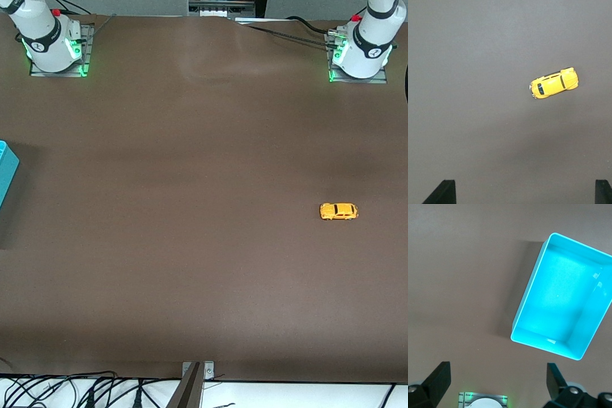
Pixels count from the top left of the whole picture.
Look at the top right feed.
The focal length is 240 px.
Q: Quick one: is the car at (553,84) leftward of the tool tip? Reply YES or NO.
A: NO
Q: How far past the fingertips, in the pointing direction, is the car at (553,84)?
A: 0.356 m more.
